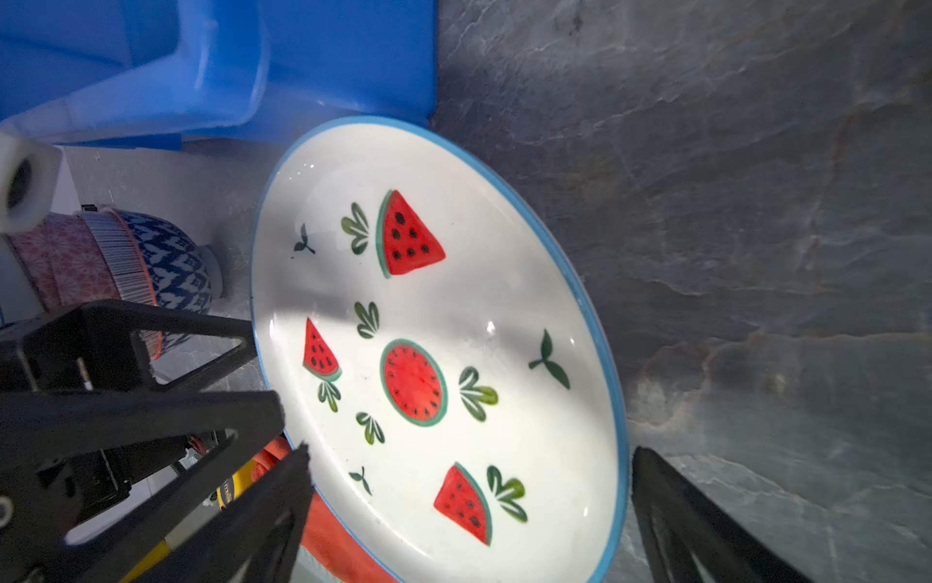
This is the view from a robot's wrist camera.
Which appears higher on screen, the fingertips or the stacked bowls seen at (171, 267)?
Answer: the stacked bowls seen at (171, 267)
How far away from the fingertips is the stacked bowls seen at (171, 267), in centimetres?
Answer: 27.6cm
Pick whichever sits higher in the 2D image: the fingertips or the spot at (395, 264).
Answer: the spot at (395, 264)
